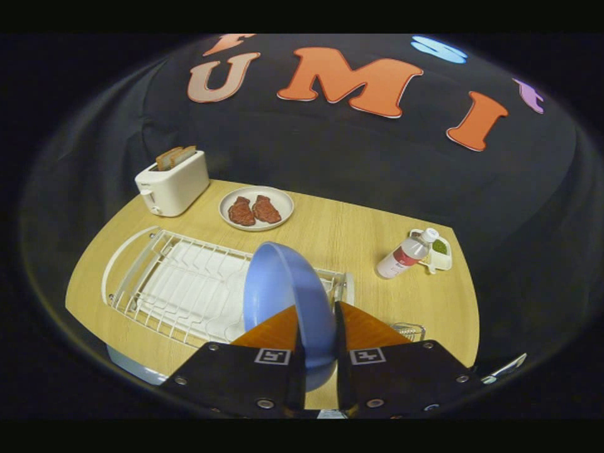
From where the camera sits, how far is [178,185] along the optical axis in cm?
45.1

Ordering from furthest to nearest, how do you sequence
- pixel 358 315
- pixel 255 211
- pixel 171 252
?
pixel 255 211 → pixel 171 252 → pixel 358 315

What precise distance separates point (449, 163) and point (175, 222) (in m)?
0.809

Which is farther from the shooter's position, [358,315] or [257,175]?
[257,175]

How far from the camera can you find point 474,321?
0.383 metres

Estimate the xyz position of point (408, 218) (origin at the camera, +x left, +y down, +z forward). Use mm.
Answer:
(-347, -35, 611)

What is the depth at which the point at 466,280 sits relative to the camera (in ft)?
1.583

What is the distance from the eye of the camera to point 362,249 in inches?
20.18

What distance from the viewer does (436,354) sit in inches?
2.19

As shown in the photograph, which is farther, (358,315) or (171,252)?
(171,252)

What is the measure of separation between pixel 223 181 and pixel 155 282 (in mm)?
398

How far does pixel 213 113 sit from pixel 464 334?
101.9cm

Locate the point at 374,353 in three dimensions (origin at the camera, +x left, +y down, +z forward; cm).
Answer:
(-2.9, 6.1, 6.6)

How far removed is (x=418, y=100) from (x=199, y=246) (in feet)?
2.220

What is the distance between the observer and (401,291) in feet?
1.460

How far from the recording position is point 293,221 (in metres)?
0.541

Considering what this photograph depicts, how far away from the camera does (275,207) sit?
0.557 metres
